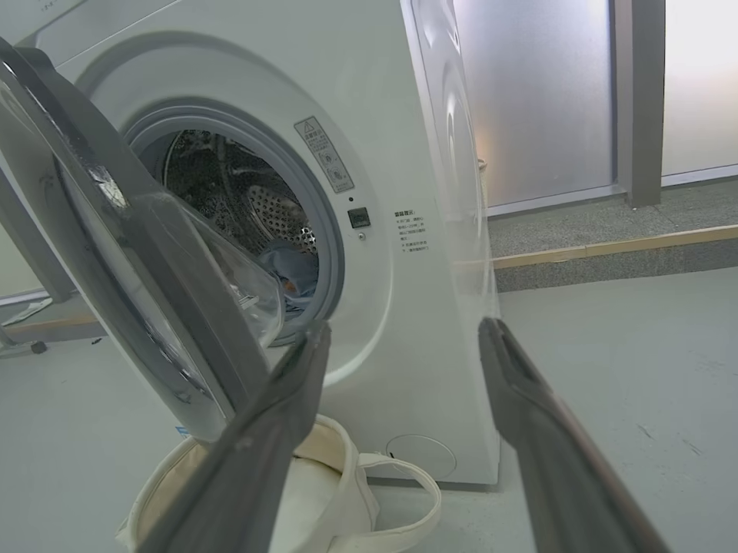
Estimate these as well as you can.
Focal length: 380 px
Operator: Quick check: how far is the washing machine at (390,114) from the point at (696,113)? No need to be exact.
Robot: about 1.21 m
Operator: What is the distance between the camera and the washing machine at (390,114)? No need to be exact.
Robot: about 0.37 m
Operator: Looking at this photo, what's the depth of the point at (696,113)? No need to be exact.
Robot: about 1.02 m
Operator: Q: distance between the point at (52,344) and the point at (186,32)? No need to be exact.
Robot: about 2.26 m
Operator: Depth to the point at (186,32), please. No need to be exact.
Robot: about 0.39 m
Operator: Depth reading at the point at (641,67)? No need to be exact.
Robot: about 0.96 m
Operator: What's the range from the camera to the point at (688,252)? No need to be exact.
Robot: about 0.92 m
